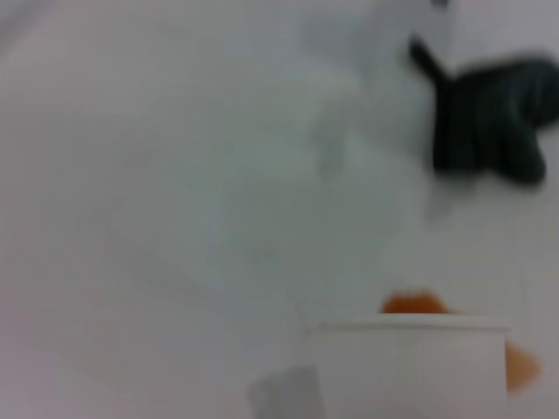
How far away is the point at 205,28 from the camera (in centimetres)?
43.5

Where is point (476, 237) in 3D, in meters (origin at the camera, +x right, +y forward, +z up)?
(0.117, 0.310, -0.015)

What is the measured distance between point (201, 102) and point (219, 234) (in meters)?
0.117

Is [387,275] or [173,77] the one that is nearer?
[387,275]

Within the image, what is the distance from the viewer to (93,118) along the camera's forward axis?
0.370 metres

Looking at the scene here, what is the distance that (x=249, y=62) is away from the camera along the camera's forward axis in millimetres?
409

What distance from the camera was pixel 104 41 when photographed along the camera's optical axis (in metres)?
0.423

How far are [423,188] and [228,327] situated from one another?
0.150 meters

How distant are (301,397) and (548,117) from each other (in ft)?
0.777

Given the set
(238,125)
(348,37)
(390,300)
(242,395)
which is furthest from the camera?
(348,37)

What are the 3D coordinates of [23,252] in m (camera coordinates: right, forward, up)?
(-0.141, 0.302, -0.023)

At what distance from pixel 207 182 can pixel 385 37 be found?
20.3cm

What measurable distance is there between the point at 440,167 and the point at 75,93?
257mm

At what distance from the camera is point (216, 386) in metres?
0.255

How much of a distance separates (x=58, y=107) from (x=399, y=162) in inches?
9.35

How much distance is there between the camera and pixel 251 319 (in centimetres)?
27.7

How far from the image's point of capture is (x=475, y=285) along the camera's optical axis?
0.952ft

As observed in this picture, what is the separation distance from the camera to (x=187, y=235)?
0.310 metres

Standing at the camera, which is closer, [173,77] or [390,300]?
[390,300]

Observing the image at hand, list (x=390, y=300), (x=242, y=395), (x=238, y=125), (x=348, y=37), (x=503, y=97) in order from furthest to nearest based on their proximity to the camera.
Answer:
(x=348, y=37) > (x=238, y=125) > (x=503, y=97) > (x=390, y=300) > (x=242, y=395)

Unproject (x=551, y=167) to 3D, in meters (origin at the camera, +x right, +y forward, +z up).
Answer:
(0.178, 0.345, 0.029)

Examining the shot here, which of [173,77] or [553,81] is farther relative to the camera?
[173,77]

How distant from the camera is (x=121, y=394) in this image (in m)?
0.253
